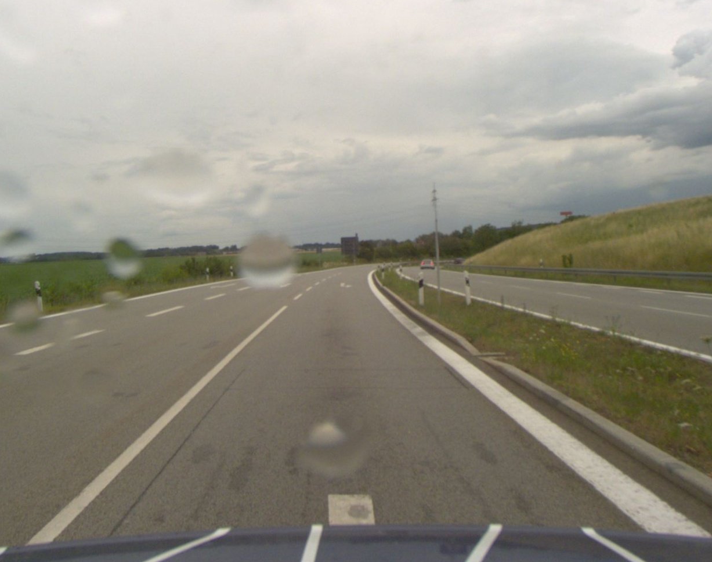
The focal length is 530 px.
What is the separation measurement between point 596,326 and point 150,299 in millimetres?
16951

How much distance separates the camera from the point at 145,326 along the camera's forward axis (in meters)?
12.7

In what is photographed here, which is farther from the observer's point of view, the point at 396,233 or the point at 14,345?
the point at 396,233

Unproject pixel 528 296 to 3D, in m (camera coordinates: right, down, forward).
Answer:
(6.51, 0.56, 20.92)

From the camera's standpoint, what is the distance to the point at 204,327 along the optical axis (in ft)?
41.1

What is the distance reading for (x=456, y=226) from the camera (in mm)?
17087

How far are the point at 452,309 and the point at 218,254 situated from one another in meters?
33.2

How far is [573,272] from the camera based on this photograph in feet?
107

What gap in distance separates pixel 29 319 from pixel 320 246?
61.4 meters

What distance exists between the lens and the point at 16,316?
15468 millimetres

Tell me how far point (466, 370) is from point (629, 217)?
177 ft

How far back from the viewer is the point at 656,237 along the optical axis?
120ft

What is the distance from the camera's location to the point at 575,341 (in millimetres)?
9519

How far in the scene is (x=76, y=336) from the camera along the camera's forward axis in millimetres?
11259

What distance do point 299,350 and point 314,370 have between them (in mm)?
1824

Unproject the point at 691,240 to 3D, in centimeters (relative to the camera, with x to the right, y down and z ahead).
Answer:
(1991, -250, 3324)

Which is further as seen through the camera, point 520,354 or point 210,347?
point 210,347

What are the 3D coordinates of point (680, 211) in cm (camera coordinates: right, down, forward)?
(2846, -628, 4899)

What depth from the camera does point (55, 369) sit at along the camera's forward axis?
309 inches

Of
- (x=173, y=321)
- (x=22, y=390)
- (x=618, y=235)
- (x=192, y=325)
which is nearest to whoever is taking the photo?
(x=22, y=390)

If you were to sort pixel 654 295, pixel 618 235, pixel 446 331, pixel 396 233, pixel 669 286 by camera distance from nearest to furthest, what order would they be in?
pixel 446 331, pixel 396 233, pixel 654 295, pixel 669 286, pixel 618 235

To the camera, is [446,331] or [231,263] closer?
[446,331]

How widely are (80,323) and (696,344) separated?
1383cm
